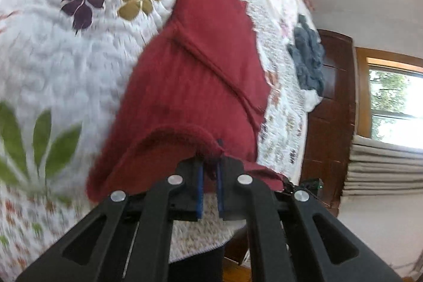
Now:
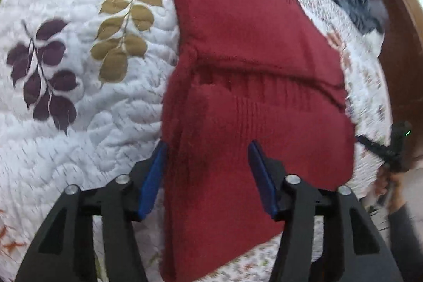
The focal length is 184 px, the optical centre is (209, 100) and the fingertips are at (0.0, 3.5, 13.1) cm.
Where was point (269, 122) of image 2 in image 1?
[198, 100]
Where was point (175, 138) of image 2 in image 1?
[143, 73]
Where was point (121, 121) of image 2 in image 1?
[119, 44]
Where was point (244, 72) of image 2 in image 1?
[196, 58]
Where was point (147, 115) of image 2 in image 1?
[133, 50]
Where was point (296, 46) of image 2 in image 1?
[238, 64]
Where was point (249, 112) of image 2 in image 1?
[189, 84]
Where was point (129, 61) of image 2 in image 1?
[140, 13]
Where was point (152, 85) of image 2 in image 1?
[144, 34]
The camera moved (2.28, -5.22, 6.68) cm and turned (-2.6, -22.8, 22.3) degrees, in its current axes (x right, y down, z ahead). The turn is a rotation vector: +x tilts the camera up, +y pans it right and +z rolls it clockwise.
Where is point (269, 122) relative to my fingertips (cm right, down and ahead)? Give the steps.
Same point in image 1: (198, 100)
Lens distortion: small
With the camera's turn undone = (198, 100) rotated by (2.6, 22.8, -22.3) degrees = (271, 81)
Parallax in y = 81 - 122 = -41 px
Pixels from centre = 81 - 100 = -19 px
Depth = (focal length · move down - pixels from centre · move ahead) / parallax = (184 · (-5.22) - (-19) · 6.68) / (-41) = (-960.48 - (-126.92)) / (-41) = -833.56 / (-41) = 20.3 cm
Right of the camera ≈ 6.9 cm
Down from the camera ≈ 2.6 cm
Offset = (right, down, depth) - fingertips = (6.9, 2.6, 20.3) - (0.0, 3.5, 13.1) = (6.9, -0.9, 7.2) cm
If I closed now, would that point be between the fingertips? no
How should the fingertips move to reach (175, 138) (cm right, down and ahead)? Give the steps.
Same point in image 1: (143, 73)
Lens distortion: small
With the camera's turn undone = (143, 73) rotated by (2.6, 22.8, -22.3) degrees = (211, 78)
Parallax in y = 78 - 138 = -60 px
Pixels from centre = 78 - 100 = -22 px
Depth = (focal length · move down - pixels from centre · move ahead) / parallax = (184 · (-5.22) - (-22) · 6.68) / (-60) = (-960.48 - (-146.96)) / (-60) = -813.52 / (-60) = 13.6 cm
Right of the camera = (x - centre x) · depth / focal length = (175 - 209) · 13.6 / 184 = -2.5 cm
Down from the camera = (y - centre y) · depth / focal length = (138 - 100) · 13.6 / 184 = 2.8 cm
Offset = (right, down, depth) - fingertips = (-2.5, 2.8, 13.6) - (0.0, 3.5, 13.1) = (-2.5, -0.7, 0.5) cm
If I closed now, would that point be between the fingertips? maybe
